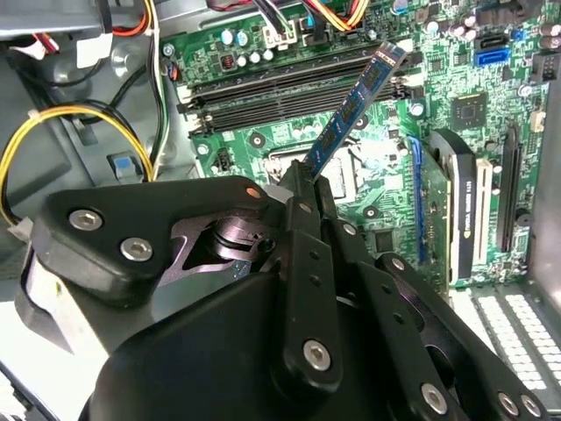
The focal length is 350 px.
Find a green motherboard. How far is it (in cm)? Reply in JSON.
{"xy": [392, 186], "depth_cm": 26.5}
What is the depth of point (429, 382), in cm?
7.1
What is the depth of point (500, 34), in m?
0.201
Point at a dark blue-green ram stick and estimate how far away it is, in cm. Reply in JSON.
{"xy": [388, 56], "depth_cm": 14.2}
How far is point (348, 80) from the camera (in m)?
0.228
